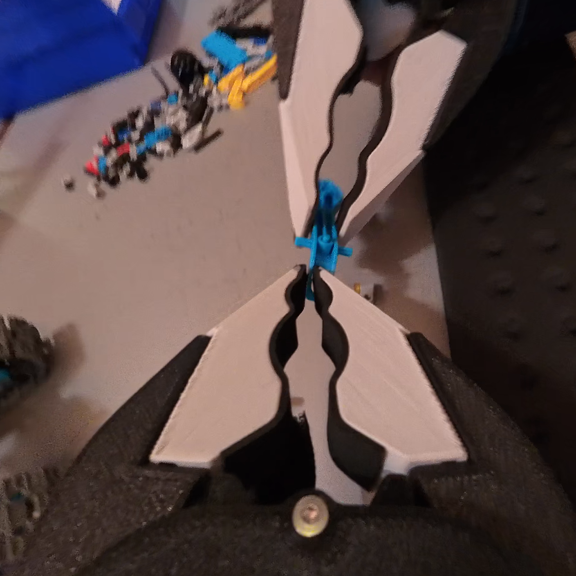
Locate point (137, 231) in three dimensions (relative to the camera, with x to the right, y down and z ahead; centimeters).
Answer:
(-12.5, -4.7, 29.3)

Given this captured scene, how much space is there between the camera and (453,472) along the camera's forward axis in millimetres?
58

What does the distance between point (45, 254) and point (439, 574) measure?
1.222ft

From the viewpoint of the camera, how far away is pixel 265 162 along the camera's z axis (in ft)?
0.912

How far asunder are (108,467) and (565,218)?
0.206 metres

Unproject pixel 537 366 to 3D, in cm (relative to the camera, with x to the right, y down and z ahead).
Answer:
(10.7, 3.4, 13.1)

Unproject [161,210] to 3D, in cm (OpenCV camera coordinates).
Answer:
(-10.5, -6.5, 29.5)

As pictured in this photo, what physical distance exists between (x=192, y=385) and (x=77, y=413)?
0.196m

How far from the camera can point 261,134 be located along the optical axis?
29.7cm

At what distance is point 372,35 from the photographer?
151 mm

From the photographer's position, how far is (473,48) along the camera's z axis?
5.11 inches

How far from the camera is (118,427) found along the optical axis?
0.071m

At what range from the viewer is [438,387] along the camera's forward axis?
0.075 meters

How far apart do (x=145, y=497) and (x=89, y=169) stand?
374mm

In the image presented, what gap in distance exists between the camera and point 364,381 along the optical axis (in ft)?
0.256

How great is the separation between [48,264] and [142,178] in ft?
0.369

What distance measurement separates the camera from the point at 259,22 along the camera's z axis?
1.267 ft
